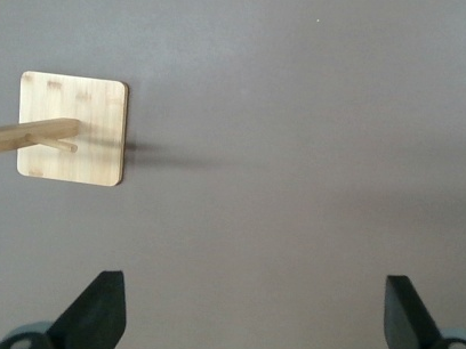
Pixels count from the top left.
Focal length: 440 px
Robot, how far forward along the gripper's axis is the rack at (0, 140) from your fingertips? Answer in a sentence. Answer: The forward distance from the fingertips along the approach axis to the rack at (0, 140) is 12.5 in.
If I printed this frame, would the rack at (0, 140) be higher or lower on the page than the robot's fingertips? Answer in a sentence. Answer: The rack at (0, 140) is higher in the frame.
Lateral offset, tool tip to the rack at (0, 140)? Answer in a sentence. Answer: To be in line with the rack at (0, 140), the fingertips should slide 11.8 in left.
